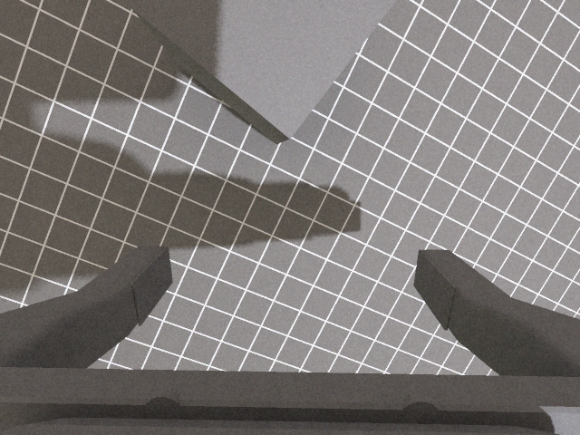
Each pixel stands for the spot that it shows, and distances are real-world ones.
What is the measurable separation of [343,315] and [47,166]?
0.15m

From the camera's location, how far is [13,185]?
126 mm

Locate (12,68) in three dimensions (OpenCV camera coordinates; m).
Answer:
(-0.105, -0.057, 0.117)

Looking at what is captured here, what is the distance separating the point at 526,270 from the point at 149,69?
0.20 meters

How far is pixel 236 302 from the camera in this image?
14.7 centimetres

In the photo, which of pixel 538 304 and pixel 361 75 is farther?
pixel 538 304

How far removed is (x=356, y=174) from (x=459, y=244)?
0.214 ft

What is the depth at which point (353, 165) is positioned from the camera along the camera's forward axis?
140mm

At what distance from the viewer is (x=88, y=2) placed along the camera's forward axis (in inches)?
4.57

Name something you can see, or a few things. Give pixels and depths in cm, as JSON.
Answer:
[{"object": "cube", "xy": [264, 50], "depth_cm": 8.1}]

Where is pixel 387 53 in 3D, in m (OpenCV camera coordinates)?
(0.042, -0.070, 0.133)

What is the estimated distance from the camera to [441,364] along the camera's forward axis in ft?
0.55

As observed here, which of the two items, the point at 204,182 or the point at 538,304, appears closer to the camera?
the point at 204,182

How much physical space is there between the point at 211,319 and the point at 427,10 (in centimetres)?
16.7

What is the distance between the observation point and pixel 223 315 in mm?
148

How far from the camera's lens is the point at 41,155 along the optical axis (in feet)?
0.41

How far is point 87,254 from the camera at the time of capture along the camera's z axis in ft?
0.44

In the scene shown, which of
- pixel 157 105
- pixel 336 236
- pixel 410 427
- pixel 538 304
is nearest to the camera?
pixel 410 427
